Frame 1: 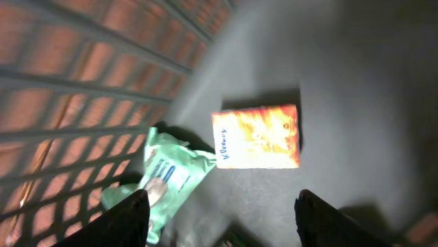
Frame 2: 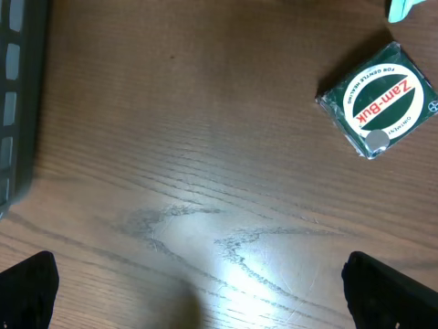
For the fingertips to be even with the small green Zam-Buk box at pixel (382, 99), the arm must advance 146 mm.
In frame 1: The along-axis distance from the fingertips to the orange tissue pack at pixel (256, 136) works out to 95 mm.
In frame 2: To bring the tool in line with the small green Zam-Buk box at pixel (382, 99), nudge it right.
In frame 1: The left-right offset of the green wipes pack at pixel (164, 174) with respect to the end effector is 53 mm left.
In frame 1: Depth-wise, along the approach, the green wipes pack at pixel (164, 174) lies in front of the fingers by 99 mm.
